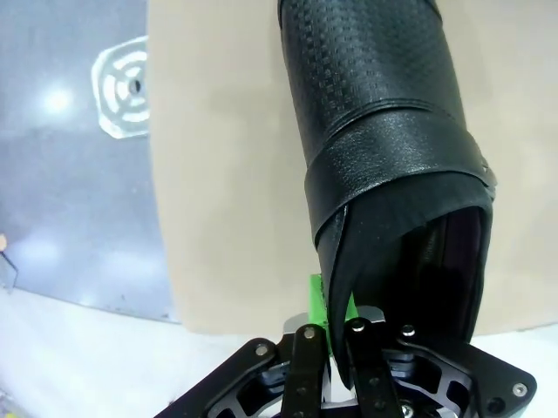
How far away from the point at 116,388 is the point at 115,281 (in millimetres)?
1041

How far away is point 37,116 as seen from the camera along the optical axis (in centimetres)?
114.8

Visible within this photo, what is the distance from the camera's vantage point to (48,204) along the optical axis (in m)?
1.332

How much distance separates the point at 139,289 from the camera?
4.853 ft

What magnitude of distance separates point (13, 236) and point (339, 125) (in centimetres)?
215.2

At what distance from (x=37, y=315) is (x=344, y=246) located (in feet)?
7.947

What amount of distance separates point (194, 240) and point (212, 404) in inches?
8.79

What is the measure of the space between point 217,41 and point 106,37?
1.169m

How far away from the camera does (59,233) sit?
4.588 feet

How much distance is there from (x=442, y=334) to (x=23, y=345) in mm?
3004

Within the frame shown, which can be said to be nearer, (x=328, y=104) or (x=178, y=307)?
(x=328, y=104)

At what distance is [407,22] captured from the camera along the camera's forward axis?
0.106 meters

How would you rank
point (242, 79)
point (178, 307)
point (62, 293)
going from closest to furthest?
point (242, 79) → point (178, 307) → point (62, 293)

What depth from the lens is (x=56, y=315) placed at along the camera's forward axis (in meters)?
1.626

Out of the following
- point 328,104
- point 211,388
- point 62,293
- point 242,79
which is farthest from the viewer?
point 62,293

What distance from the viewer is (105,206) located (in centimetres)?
130.6

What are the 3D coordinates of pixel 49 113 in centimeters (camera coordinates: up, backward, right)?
(46.8, -114.1, -107.4)

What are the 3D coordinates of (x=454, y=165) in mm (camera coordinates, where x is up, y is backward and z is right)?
(15, -89, 55)

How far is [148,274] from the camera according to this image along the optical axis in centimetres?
143.3

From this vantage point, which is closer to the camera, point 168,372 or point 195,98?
point 195,98

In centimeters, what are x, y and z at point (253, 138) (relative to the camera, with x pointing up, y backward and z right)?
(6.1, -25.2, -2.2)

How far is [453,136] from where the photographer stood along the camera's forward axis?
0.094 m

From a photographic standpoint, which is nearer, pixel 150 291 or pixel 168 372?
pixel 150 291
